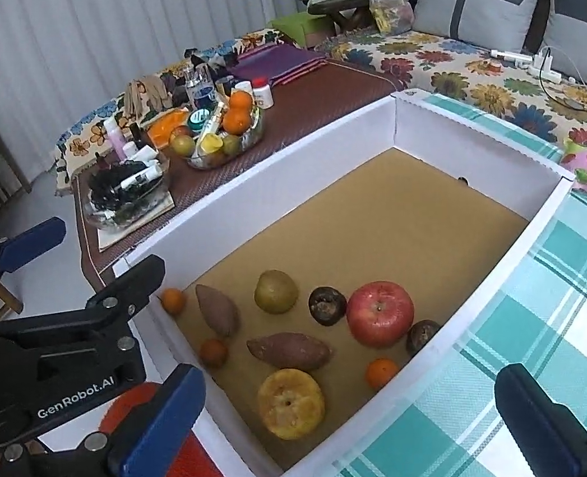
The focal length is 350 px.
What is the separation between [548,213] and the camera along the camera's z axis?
11.61 inches

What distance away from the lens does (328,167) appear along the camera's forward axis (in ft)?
1.667

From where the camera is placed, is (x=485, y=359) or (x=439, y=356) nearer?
(x=439, y=356)

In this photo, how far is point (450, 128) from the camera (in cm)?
45.0

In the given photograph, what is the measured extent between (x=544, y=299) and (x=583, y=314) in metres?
0.060

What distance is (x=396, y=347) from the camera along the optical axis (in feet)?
1.114

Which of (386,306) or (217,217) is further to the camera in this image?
(217,217)

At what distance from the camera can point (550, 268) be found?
35.7cm

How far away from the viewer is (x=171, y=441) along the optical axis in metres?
0.086

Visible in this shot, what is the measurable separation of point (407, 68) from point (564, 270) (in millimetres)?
913

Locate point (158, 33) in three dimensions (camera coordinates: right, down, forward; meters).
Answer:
(-1.171, -1.686, 2.331)

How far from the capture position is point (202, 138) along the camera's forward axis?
0.755 m

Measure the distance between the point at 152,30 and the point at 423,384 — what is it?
9.894 feet

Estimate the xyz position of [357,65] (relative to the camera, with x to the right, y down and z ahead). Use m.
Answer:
(0.198, -0.598, 1.068)

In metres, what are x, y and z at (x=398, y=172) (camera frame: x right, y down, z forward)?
(0.165, -0.107, 0.524)

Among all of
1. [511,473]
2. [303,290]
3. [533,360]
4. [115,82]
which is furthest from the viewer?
[115,82]

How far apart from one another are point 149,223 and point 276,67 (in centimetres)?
72.0

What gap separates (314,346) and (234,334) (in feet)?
0.364

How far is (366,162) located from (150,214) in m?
0.471

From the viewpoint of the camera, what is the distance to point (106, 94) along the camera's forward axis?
2.409 meters

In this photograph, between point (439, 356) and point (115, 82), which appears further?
point (115, 82)

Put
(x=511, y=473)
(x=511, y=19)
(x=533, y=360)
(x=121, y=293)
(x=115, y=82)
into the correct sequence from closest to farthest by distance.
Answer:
(x=121, y=293) → (x=511, y=473) → (x=533, y=360) → (x=511, y=19) → (x=115, y=82)

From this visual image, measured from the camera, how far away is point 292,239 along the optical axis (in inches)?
18.64
